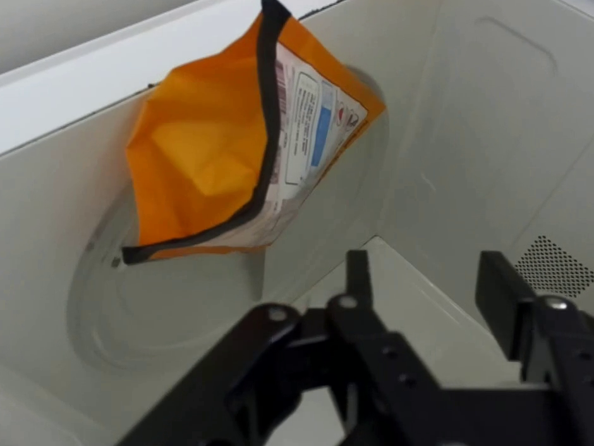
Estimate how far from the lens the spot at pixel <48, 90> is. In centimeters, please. 20.1 cm, roughly.
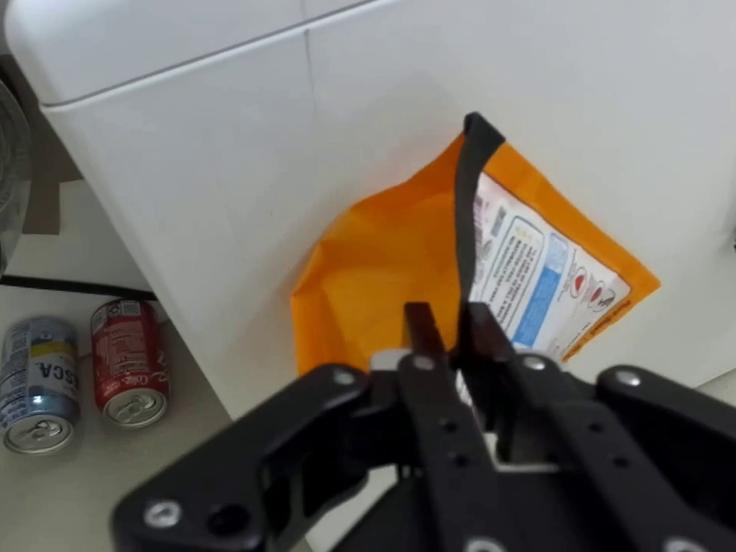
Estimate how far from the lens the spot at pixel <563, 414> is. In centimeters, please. 10.2 cm, roughly.
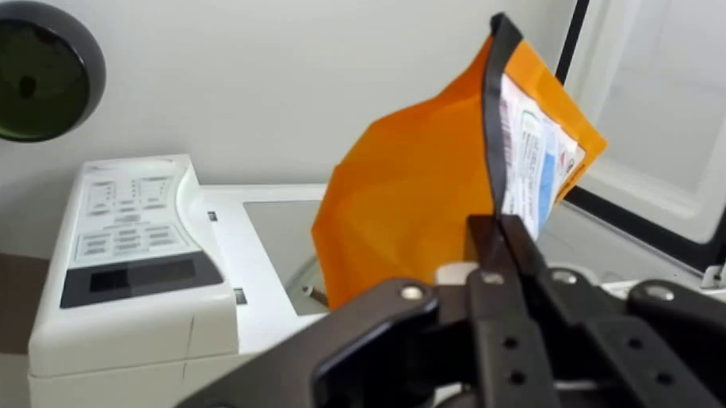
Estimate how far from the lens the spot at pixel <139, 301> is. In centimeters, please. 32.1 cm, roughly.
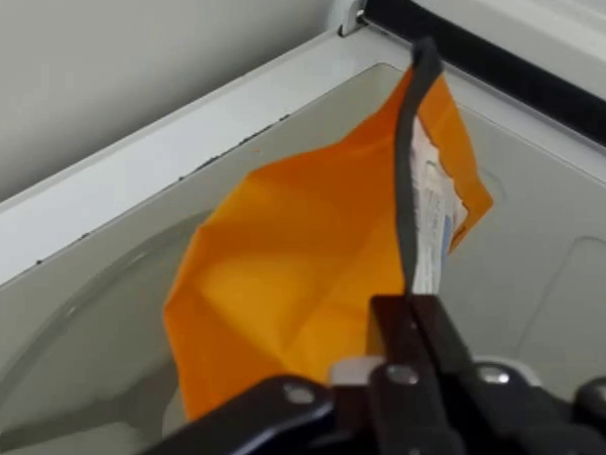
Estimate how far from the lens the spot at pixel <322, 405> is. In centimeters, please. 11.8 cm, roughly.
